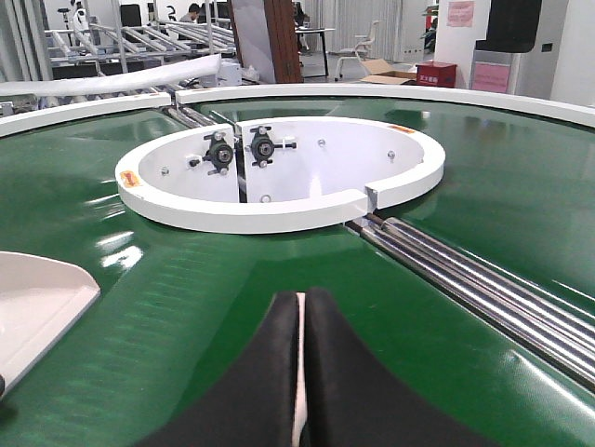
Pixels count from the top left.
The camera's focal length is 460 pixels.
Input: So which is further, point x=91, y=205 or point x=594, y=158?
Output: Point x=594, y=158.
Input: Identify the one closer to the camera: point x=334, y=178 or point x=582, y=350.
Output: Point x=582, y=350.
Input: How far apart, point to point, are point x=357, y=208 and point x=91, y=205?
Output: Approx. 45.5 cm.
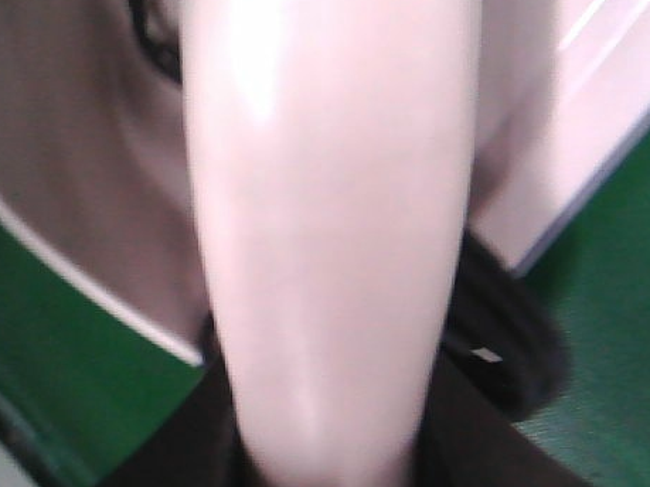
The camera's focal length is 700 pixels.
Input: So which is further, point x=408, y=147 or point x=9, y=98?
Output: Point x=9, y=98.
Input: Identify the one closer to the camera: point x=361, y=367 or point x=142, y=356.
Output: Point x=361, y=367.
Input: How far apart, point to point, are point x=408, y=147 and point x=139, y=244?
Output: Approx. 10.6 cm.
